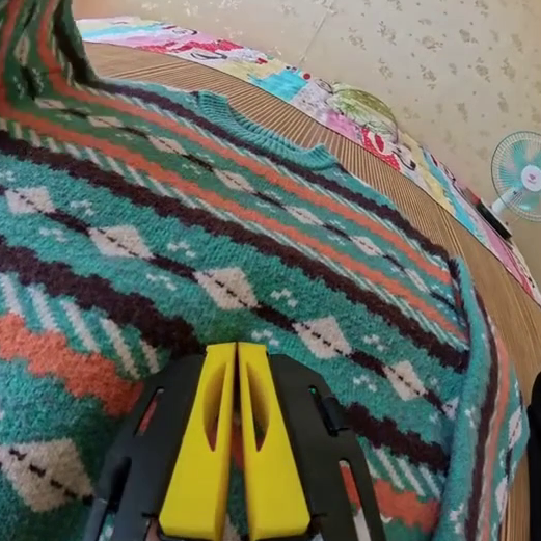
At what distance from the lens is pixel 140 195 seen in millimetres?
216

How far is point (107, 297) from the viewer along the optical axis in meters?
0.143

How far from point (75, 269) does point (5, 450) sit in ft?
0.342

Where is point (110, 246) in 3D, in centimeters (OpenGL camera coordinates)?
(-10.1, 2.0, -17.3)

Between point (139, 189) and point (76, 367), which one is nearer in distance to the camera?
point (76, 367)

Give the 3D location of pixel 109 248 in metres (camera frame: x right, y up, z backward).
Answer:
(-0.100, 0.018, -0.171)

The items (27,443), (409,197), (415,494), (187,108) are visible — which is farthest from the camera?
(409,197)

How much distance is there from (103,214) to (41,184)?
0.203 feet

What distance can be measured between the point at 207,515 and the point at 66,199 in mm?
217

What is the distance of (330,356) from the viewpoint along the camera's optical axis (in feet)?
0.634

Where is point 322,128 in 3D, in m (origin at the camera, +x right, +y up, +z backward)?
(0.125, 0.340, -0.672)

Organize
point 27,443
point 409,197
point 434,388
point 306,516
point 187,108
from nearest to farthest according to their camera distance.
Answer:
point 306,516
point 27,443
point 434,388
point 187,108
point 409,197

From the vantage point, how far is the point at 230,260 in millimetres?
210

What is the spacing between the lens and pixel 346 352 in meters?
0.201

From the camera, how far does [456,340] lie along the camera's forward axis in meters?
0.273

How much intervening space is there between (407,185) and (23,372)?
2.557 ft

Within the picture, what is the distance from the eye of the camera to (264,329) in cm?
18.5

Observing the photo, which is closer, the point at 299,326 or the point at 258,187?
the point at 299,326

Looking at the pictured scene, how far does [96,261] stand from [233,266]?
0.301 ft

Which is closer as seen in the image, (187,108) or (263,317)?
(263,317)

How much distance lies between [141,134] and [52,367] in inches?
10.19

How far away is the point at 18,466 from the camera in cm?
6.6

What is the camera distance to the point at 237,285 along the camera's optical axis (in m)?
0.198
